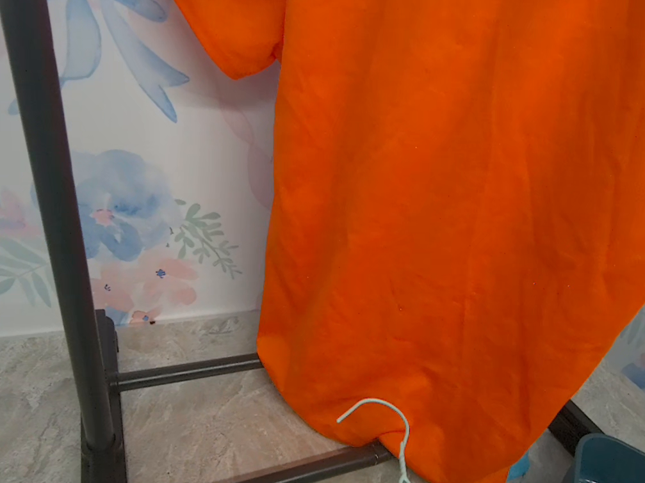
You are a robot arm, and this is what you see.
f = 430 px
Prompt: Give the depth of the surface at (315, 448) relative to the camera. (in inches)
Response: Relative to the camera, the surface at (315, 448) sits at a depth of 18.5 inches.

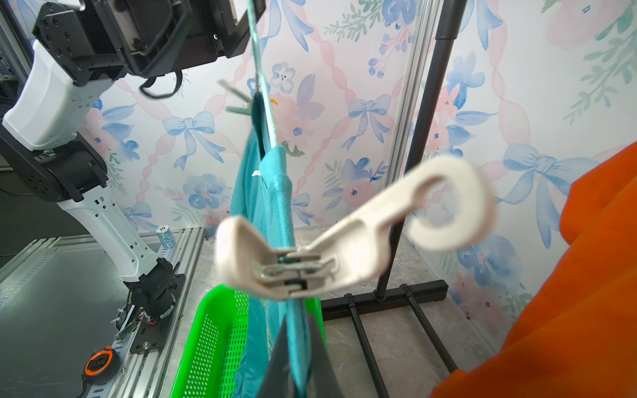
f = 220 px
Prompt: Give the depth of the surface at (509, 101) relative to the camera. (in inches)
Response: Relative to the camera, the surface at (509, 101) sits at a depth of 17.6 inches.

